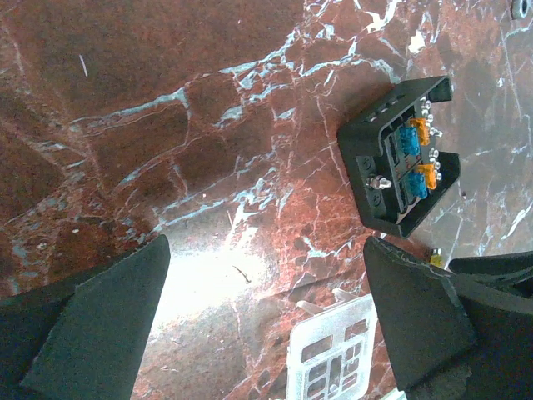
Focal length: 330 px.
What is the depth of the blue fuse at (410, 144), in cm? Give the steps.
Actual size: about 1.8 cm
Edge pixels: (407, 128), (412, 155)
Apparent size = sqrt((412 - 407)^2 + (155 - 128)^2) = 27 px
Distance = focal length * actual size / apparent size = 330 * 1.8 / 27 = 22.0 cm
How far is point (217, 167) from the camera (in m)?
0.17
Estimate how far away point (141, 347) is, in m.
0.12
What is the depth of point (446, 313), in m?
0.08
